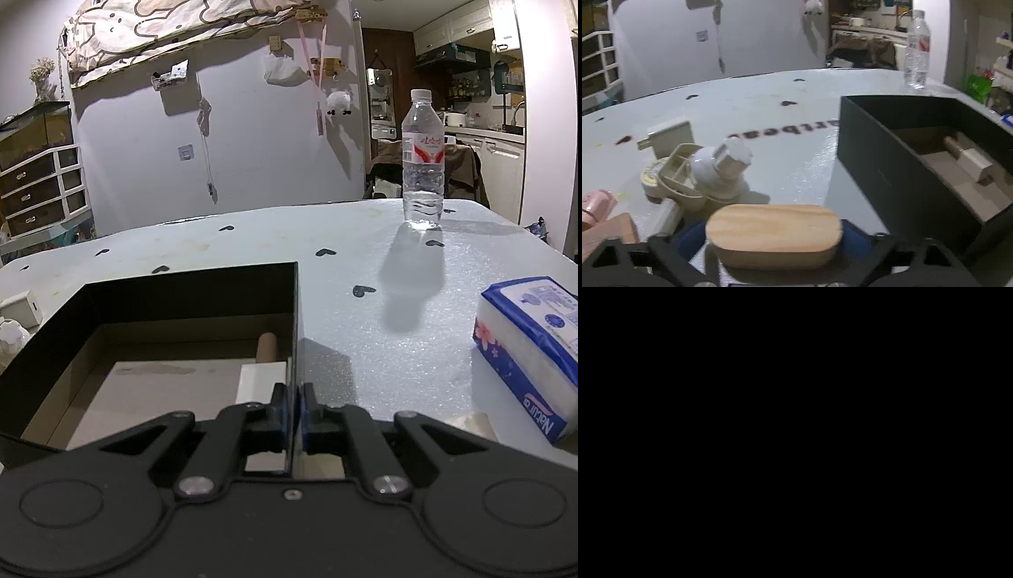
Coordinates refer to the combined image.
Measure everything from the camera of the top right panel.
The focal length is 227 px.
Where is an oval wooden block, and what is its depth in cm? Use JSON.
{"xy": [774, 234], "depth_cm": 13.4}
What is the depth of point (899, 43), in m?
1.652
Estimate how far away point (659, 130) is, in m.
0.225
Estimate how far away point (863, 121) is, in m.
0.172
